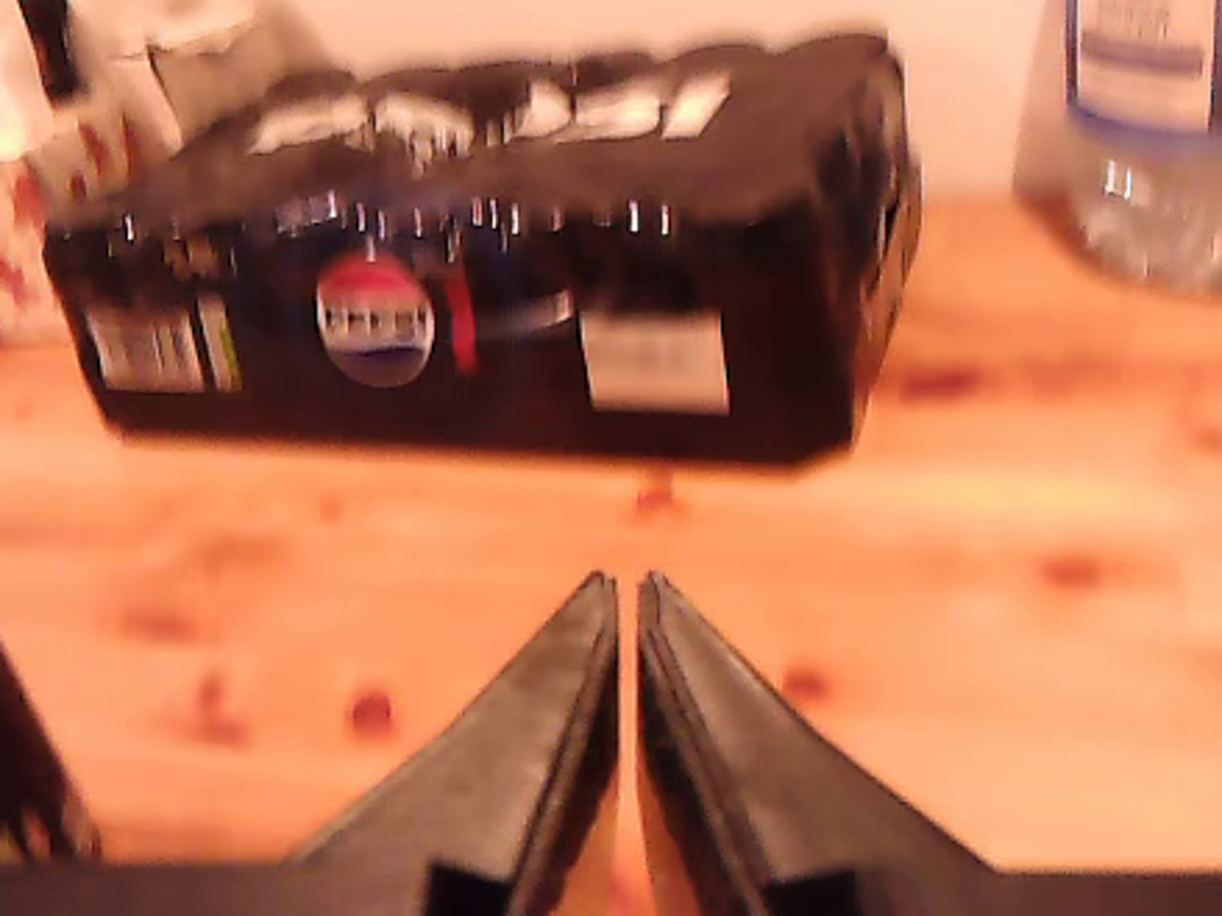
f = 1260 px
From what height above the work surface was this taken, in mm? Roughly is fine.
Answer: 303
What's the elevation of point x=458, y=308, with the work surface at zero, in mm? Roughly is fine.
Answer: 80
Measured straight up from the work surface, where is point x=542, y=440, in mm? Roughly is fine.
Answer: 15
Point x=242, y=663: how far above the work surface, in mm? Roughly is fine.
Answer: 0
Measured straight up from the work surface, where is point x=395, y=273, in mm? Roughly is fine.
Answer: 95
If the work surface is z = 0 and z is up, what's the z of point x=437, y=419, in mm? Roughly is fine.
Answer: 24
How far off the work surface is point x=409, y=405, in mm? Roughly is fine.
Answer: 31
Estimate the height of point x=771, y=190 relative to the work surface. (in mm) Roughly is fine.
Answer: 119
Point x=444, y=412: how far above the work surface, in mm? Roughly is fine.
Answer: 28
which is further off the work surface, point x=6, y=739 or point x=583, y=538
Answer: point x=6, y=739
